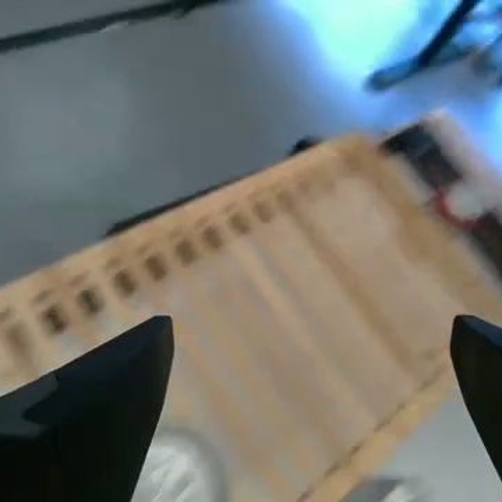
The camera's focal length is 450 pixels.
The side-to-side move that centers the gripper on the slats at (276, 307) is 0.1 inches to the left.
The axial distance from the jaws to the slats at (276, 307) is 9.2 inches.
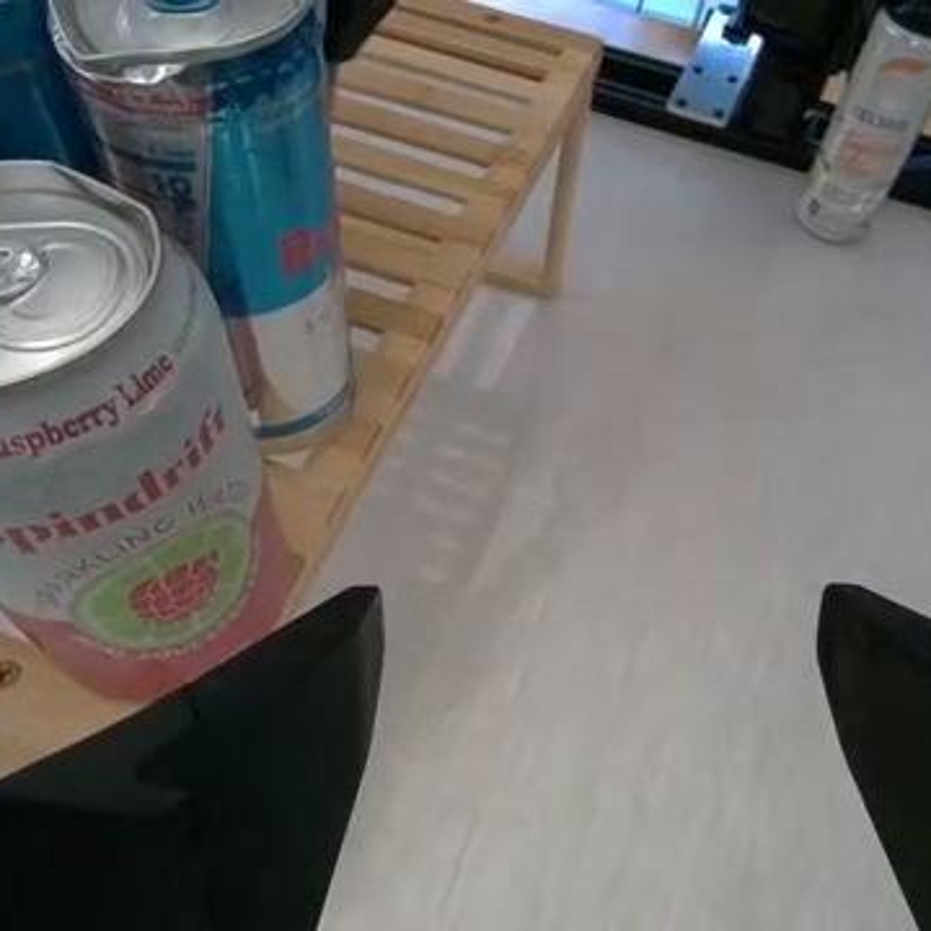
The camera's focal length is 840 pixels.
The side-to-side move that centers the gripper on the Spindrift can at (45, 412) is 3.2 inches to the left.
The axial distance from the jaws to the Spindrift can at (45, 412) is 1.0 inches.
